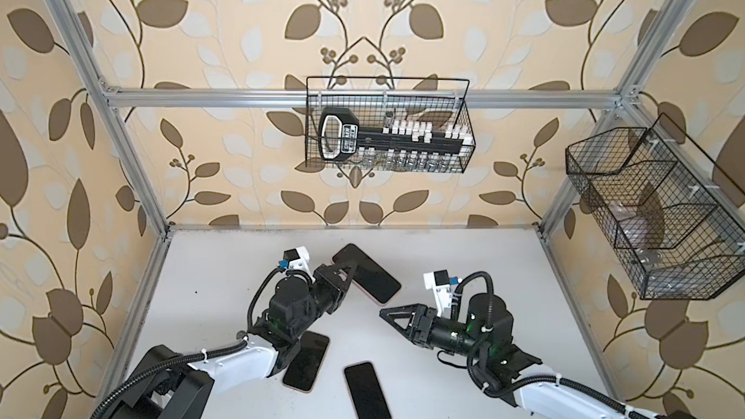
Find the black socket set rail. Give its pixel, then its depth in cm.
(341, 137), 85.2 cm
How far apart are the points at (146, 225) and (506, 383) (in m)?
1.053
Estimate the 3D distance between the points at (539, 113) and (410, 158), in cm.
36.8
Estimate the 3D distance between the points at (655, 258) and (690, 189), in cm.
13.6
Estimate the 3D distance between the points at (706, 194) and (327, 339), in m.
0.773
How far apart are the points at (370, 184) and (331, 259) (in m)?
0.401
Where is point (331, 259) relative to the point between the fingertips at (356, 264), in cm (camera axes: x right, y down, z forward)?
-5.1, -1.1, -0.8
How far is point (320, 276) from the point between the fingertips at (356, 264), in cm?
10.9
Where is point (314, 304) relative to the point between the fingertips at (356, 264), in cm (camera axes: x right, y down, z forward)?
-8.2, 7.3, -9.0
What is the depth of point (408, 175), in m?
1.125
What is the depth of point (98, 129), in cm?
95.5
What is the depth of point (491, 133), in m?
1.025
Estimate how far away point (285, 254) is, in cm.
81.1
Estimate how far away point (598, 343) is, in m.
1.028
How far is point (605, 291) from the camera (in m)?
1.008
